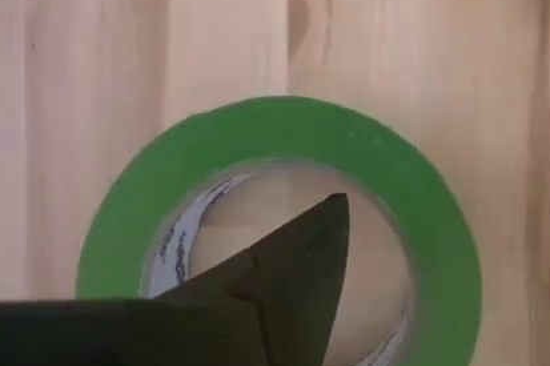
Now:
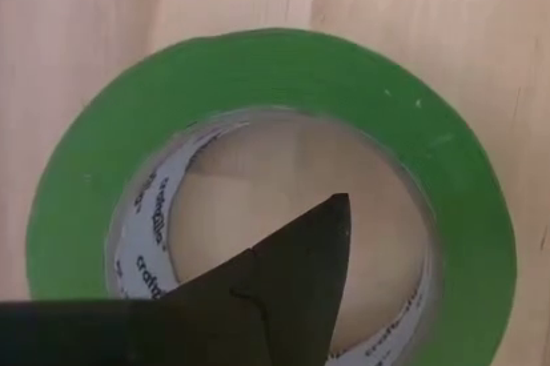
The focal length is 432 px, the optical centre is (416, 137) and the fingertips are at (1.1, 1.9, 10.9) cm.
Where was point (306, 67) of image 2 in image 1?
[284, 125]
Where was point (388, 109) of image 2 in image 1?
[354, 148]
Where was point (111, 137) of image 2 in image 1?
[136, 203]
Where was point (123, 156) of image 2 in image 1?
[147, 217]
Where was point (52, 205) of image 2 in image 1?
[94, 265]
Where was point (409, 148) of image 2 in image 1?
[375, 177]
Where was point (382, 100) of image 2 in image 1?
[349, 141]
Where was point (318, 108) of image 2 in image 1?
[298, 155]
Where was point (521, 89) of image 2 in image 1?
[469, 116]
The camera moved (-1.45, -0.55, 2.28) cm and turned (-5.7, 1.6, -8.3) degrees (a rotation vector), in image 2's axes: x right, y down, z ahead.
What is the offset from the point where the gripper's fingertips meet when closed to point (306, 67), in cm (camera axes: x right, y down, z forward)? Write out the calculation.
Match in image 1: (284, 125)
Lens distortion: small
Corrected for the turn = (284, 125) rotated by (5.7, -1.6, 8.3) degrees = (276, 61)
Parallax in x = 276 - 306 = -30 px
Pixels from centre = 276 - 416 = -140 px
Depth = (focal length × move right - pixels from centre × move ahead) / parallax = (432 × (-1.45) - (-140) × 2.28) / (-30) = (-626.4 - (-319.2)) / (-30) = -307.2 / (-30) = 10.2 cm
Right of the camera = (x - centre x) × depth / focal length = (306 - 416) × 10.2 / 432 = -2.6 cm
Down from the camera = (y - centre y) × depth / focal length = (67 - 137) × 10.2 / 432 = -1.7 cm
Offset = (right, down, depth) - fingertips = (-2.6, -1.7, 10.2) - (1.1, 1.9, 10.9) = (-3.7, -3.6, -0.7) cm
Between the fingers? no
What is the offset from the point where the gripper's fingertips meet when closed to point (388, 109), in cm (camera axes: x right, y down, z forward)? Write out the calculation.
Match in image 1: (354, 148)
Lens distortion: small
Corrected for the turn = (354, 148) rotated by (5.7, -1.6, 8.3) degrees = (344, 95)
Parallax in x = 344 - 388 = -44 px
Pixels from centre = 344 - 416 = -72 px
Depth = (focal length × move right - pixels from centre × move ahead) / parallax = (432 × (-1.45) - (-72) × 2.28) / (-44) = (-626.4 - (-164.16)) / (-44) = -462.24 / (-44) = 10.5 cm
Right of the camera = (x - centre x) × depth / focal length = (388 - 416) × 10.5 / 432 = -0.7 cm
Down from the camera = (y - centre y) × depth / focal length = (109 - 137) × 10.5 / 432 = -0.7 cm
Offset = (right, down, depth) - fingertips = (-0.7, -0.7, 10.5) - (1.1, 1.9, 10.9) = (-1.8, -2.6, -0.4) cm
Between the fingers? no
